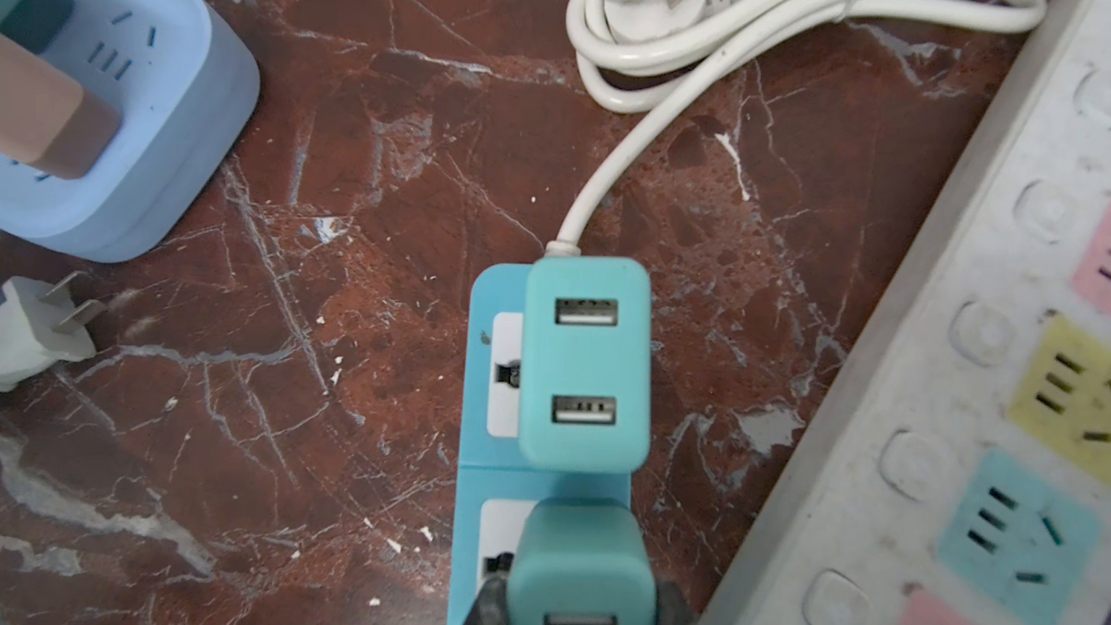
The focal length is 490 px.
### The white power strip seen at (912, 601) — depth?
The white power strip seen at (912, 601) sits about 13 centimeters away.

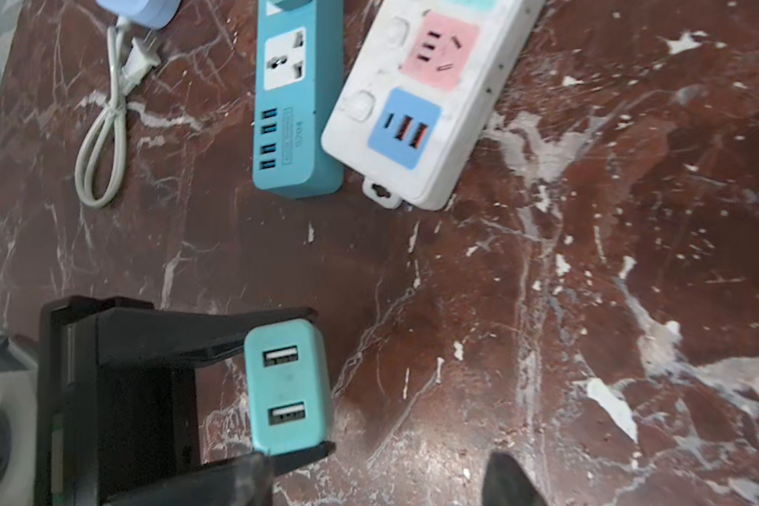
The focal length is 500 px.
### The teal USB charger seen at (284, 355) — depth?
The teal USB charger seen at (284, 355) sits about 18 centimeters away.

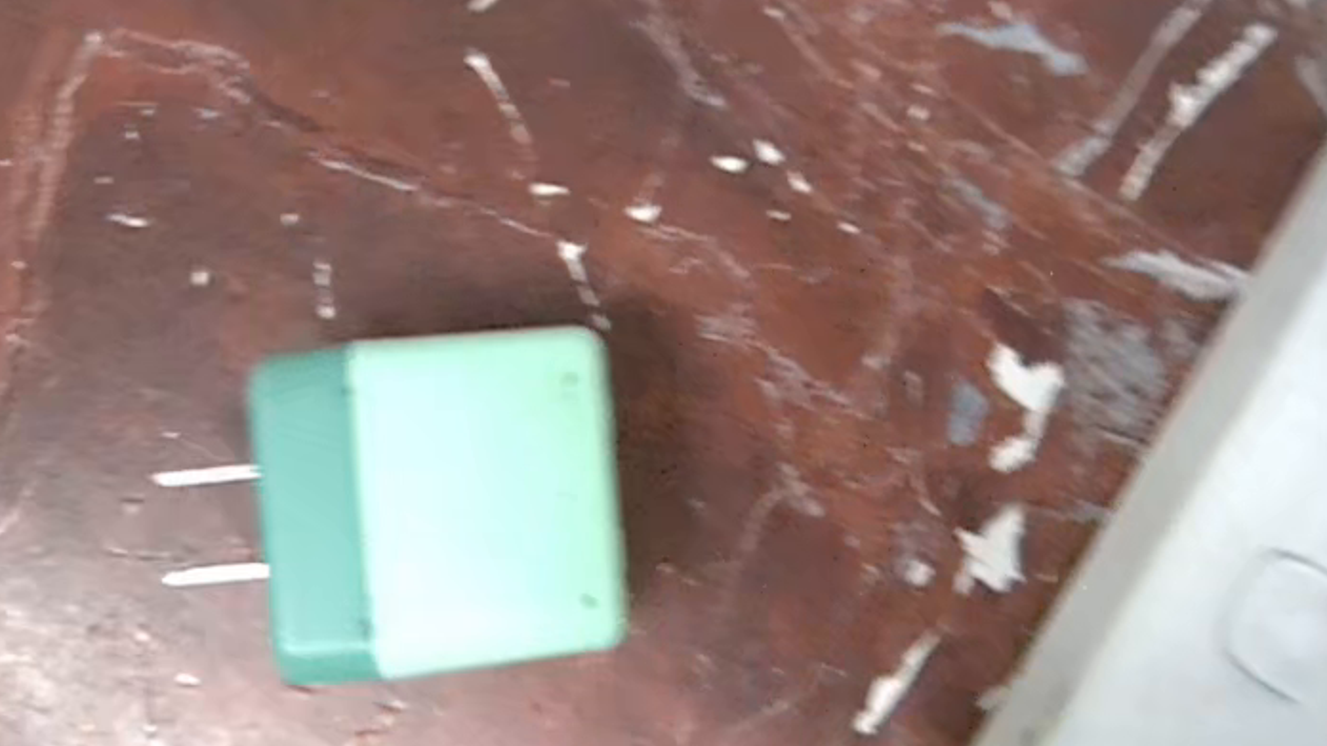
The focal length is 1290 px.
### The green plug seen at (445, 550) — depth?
The green plug seen at (445, 550) sits about 17 centimeters away.

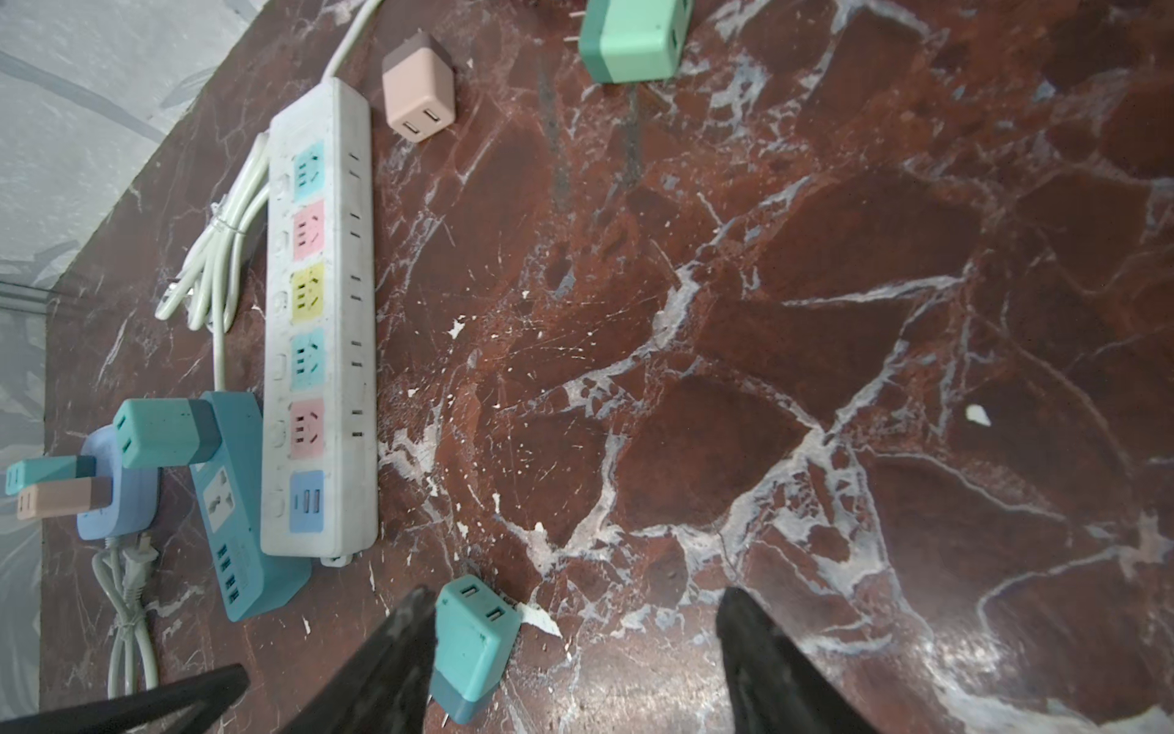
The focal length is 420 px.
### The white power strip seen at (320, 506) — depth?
The white power strip seen at (320, 506) sits about 25 centimeters away.

